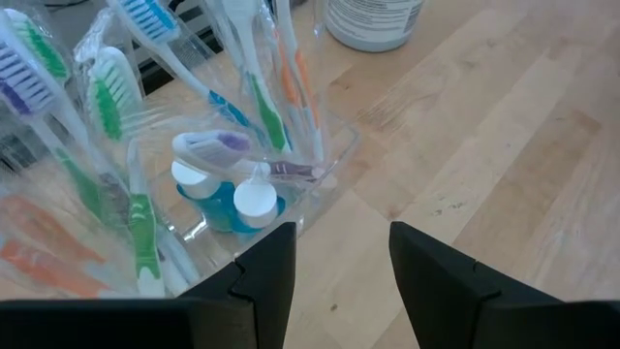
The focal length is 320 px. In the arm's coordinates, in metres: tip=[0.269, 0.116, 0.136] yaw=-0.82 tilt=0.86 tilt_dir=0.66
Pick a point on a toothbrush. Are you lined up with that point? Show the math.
Toothbrush: at (142, 224)
Where the gripper would land if lowered straight down: (308, 295)
Gap right in the image ≈ -0.087 m
Gap up in the image ≈ 0.017 m
Image right, in the arm's axes = (cos(yaw), sin(yaw)) = (cos(-0.82), sin(-0.82)) = (0.682, -0.731)
Image up, in the arm's axes = (-sin(yaw), cos(yaw)) = (0.731, 0.682)
Move = gap right * image right + gap up * image up = -0.087 * (0.682, -0.731) + 0.017 * (0.731, 0.682) = (-0.047, 0.075) m
Target = tip + move = (0.269, 0.116) + (-0.047, 0.075) = (0.222, 0.191) m
Distance to move = sqrt((-0.047)^2 + 0.075^2) = 0.089 m
Lined up (within 0.02 m)? 0.089 >= 0.02, so no
